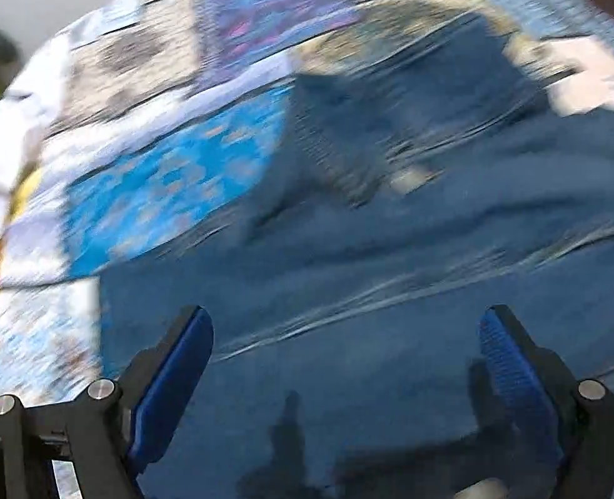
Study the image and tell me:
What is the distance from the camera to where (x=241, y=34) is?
17.86 inches

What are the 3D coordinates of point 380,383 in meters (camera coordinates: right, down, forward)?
(0.036, 0.069, 0.188)

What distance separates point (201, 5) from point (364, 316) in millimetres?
506

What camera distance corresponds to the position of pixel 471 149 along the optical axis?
241mm

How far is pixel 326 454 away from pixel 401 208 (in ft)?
0.524

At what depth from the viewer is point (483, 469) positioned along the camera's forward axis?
5.62 inches

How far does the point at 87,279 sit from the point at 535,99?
39.8 centimetres

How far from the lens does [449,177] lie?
0.242 m

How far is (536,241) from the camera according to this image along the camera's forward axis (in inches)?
7.76

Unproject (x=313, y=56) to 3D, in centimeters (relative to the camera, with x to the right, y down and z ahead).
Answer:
(0.3, -16.7, 30.5)

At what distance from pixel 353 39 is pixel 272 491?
1.150ft

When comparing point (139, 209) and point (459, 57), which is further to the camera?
point (139, 209)

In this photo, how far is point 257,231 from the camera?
0.274m

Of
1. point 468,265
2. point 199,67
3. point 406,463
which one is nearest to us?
point 406,463

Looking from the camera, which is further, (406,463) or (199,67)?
(199,67)

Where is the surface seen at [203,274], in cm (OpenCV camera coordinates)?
(-7.8, 1.9, 28.2)

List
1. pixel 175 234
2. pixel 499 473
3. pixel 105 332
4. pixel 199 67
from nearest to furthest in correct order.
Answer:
1. pixel 499 473
2. pixel 105 332
3. pixel 175 234
4. pixel 199 67

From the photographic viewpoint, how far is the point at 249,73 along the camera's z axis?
1.065ft

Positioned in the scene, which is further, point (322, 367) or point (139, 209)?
point (139, 209)

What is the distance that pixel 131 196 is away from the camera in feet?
1.082

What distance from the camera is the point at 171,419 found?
8.3 centimetres

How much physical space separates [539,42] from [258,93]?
0.928 ft

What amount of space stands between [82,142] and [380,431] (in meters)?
0.435
